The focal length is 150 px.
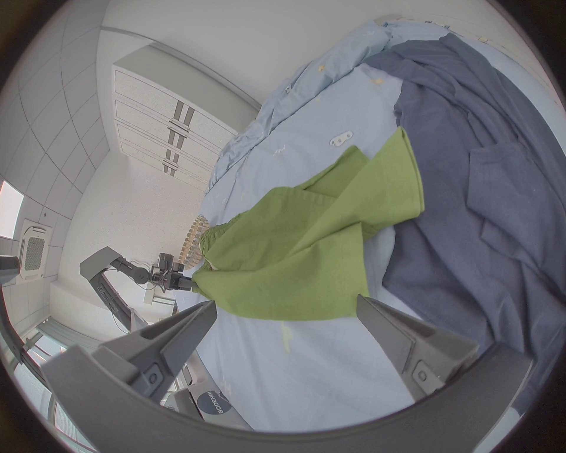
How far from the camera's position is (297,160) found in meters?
0.347

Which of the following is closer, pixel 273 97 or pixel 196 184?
pixel 273 97

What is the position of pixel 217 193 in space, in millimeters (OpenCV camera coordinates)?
(-413, -217, 924)

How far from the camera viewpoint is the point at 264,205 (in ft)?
0.890

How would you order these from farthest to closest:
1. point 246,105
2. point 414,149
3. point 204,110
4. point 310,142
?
1. point 246,105
2. point 204,110
3. point 310,142
4. point 414,149

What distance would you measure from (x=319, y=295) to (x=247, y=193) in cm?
42.1

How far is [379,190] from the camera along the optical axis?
11.6 centimetres

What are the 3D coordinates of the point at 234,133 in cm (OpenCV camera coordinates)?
(-45.1, -88.2, 126.5)

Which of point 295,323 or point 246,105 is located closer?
point 295,323

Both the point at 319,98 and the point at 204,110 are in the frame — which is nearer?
the point at 319,98

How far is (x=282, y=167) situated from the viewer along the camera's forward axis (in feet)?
1.254

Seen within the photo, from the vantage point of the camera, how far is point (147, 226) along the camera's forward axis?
7.386 ft

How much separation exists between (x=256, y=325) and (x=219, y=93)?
6.007ft

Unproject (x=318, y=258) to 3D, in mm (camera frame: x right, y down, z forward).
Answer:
(38, 32, 154)

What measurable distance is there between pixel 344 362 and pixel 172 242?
348.0cm

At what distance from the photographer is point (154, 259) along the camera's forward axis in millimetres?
2523

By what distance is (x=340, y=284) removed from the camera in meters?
0.136

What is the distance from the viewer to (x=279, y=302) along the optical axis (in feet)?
0.618

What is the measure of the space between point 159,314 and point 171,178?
2890mm

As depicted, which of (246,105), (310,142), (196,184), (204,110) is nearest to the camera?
(310,142)

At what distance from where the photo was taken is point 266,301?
200 mm

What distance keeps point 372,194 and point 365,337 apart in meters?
0.140

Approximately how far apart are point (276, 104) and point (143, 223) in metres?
3.013
